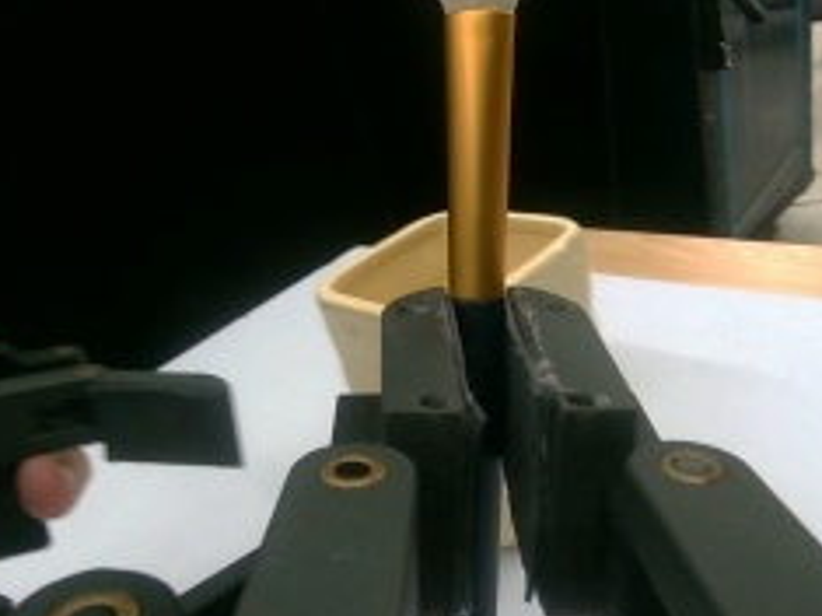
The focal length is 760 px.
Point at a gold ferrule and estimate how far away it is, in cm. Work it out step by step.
Pixel: (477, 29)
Edge pixels: (479, 12), (479, 299)
Apparent size = 299 - 12 = 287 px
Physical size ≈ 3.3 cm
Depth = focal length × physical size / apparent size = 760 × 3.3 / 287 = 8.7 cm
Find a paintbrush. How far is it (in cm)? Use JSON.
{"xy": [480, 194], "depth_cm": 8.7}
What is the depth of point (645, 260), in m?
0.524
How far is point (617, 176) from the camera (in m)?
1.464
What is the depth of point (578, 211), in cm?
147.2
